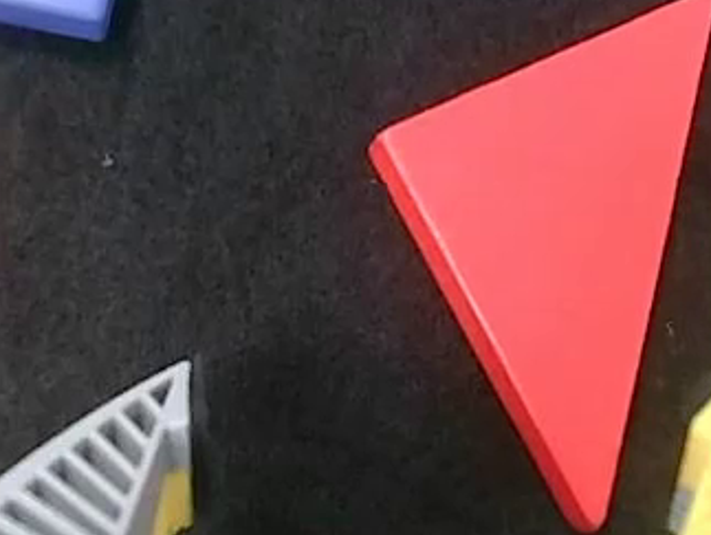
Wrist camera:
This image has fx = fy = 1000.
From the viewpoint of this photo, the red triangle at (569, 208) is 15.9 cm away.
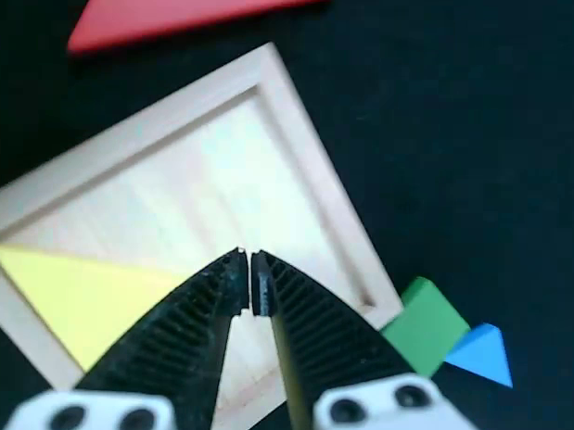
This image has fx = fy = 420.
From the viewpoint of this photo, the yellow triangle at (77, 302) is 14.3 cm away.
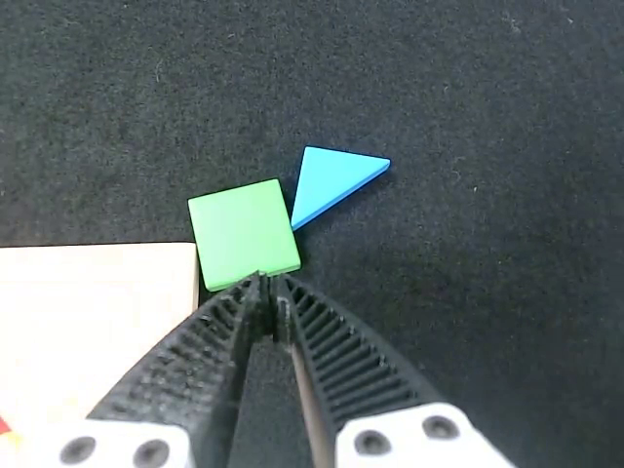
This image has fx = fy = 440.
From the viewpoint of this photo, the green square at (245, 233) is 16.5 cm away.
